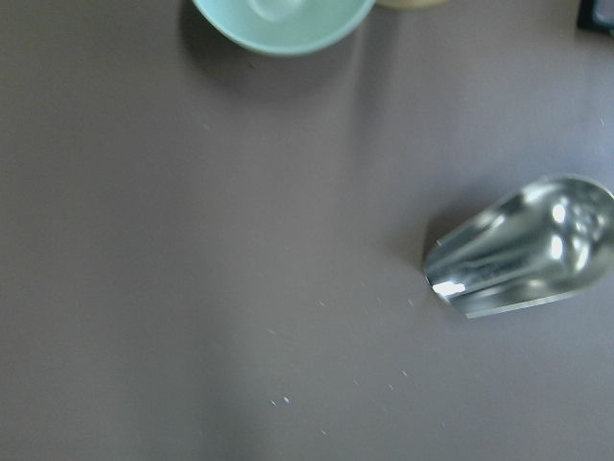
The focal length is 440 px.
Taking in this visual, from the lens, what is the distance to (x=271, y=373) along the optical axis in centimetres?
36.6

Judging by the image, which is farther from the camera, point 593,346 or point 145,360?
point 593,346

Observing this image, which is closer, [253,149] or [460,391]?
[253,149]

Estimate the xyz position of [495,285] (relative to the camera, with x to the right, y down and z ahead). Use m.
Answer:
(0.153, 0.046, 0.361)

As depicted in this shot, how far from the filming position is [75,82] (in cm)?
33.0

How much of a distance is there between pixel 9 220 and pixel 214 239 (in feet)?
0.50

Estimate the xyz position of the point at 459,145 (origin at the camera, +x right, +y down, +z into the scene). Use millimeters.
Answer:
(125, -69, 367)

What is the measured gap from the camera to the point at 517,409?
15.53 inches

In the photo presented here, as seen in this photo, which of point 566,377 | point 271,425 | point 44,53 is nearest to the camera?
point 44,53

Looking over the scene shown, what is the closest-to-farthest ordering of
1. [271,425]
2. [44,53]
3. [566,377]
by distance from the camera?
[44,53] < [271,425] < [566,377]

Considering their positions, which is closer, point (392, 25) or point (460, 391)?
point (392, 25)

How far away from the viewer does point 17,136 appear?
1.079 ft

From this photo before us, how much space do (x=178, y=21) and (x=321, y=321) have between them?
25.9 cm

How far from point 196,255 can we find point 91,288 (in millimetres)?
84

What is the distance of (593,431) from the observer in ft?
1.33

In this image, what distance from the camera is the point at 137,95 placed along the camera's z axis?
336 mm

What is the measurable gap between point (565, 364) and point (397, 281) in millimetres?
175

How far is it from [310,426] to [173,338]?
5.39 inches

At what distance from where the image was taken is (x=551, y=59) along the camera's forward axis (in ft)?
1.21

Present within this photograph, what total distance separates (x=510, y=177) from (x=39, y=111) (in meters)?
0.38

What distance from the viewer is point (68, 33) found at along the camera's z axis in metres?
0.33

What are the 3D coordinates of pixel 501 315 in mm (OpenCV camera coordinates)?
(167, 75, 385)

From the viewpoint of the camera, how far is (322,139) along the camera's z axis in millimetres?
354
